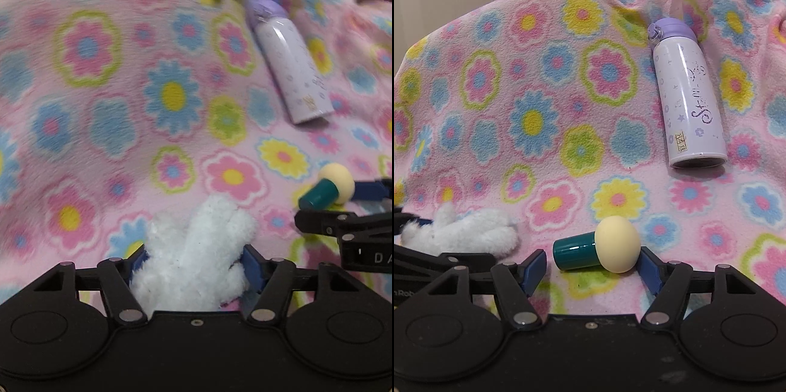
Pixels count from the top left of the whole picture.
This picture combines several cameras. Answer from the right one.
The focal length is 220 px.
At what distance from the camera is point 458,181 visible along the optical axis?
0.879 feet

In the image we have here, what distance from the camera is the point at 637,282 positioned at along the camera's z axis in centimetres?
13.2

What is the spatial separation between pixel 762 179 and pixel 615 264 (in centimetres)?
16.9

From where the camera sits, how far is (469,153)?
0.858ft

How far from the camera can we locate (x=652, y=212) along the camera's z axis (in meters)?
0.191

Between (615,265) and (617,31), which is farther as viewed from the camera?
(617,31)

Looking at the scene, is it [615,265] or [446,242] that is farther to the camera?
[446,242]

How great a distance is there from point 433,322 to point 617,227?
104mm

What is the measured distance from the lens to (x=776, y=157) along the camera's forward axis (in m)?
0.156

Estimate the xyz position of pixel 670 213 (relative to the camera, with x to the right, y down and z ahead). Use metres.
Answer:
(0.069, 0.015, 0.184)

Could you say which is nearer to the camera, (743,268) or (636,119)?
(743,268)

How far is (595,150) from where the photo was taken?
0.251m

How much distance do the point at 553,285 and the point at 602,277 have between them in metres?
0.035

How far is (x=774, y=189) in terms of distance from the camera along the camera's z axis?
0.158 metres

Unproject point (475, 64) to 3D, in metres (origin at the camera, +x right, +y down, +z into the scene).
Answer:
(-0.154, -0.176, 0.236)

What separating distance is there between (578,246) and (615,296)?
1.63 inches

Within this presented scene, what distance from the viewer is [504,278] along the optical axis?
8.1 cm

